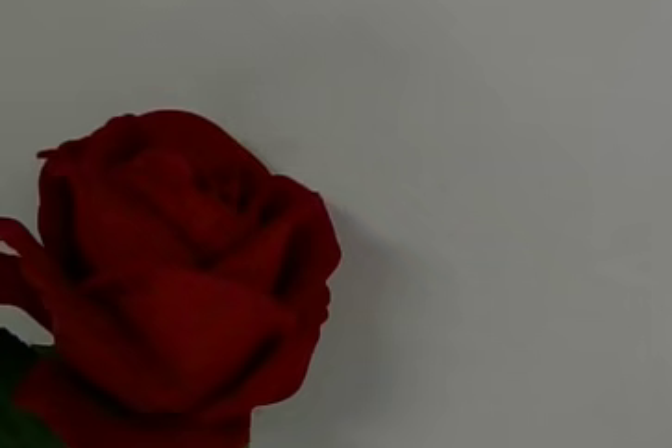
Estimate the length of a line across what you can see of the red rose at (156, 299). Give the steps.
Actual span ≈ 6.8 cm
Edge pixels: (39, 220), (294, 392)
Span in pixels = √((294 - 39)² + (392 - 220)²) = 308 px
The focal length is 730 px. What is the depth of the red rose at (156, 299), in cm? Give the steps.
Depth = focal length × actual span / span in pixels = 730 × 6.8 / 308 = 16.1 cm
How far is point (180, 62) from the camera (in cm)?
20.0
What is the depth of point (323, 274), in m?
0.175
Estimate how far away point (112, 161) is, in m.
0.155
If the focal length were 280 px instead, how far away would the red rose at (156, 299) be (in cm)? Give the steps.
Depth = focal length × actual span / span in pixels = 280 × 6.8 / 308 = 6.2 cm
